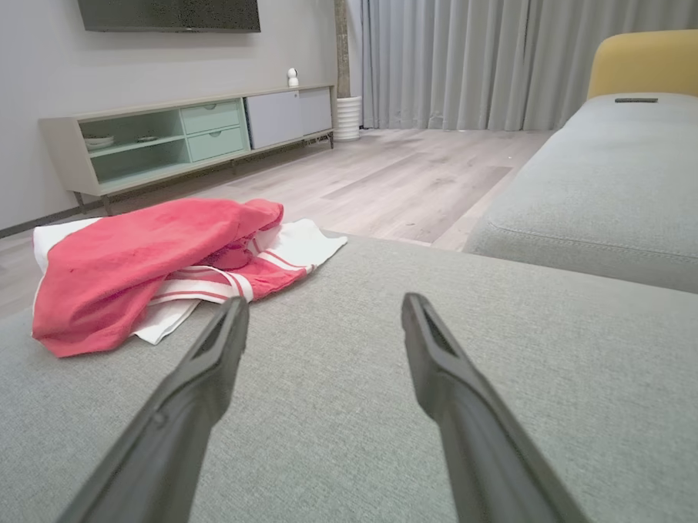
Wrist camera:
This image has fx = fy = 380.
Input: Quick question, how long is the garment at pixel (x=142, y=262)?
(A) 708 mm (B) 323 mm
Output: B
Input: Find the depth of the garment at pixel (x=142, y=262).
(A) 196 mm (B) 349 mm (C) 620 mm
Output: B
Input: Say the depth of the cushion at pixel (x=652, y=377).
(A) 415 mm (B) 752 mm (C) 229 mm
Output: C
